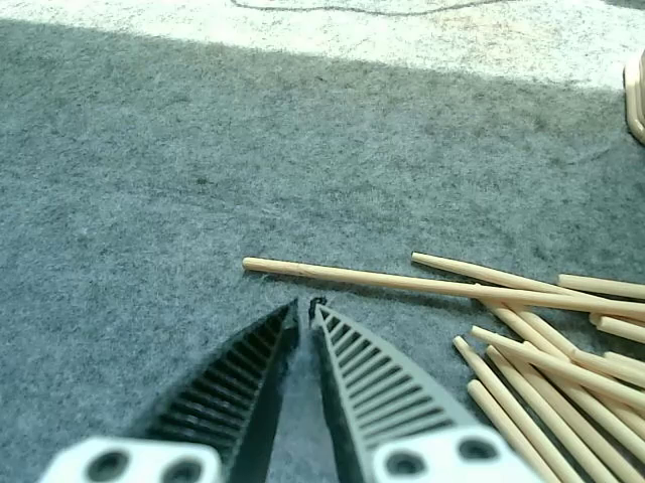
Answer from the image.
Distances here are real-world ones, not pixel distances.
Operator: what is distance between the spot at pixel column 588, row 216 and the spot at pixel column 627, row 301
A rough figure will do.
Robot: 0.04 m
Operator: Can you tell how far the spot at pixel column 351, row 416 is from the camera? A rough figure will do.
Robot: 0.09 m
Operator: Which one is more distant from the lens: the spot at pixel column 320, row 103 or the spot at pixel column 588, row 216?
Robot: The spot at pixel column 320, row 103
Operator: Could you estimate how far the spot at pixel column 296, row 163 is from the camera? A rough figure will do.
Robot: 0.23 m
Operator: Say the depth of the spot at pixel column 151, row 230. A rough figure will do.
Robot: 0.22 m
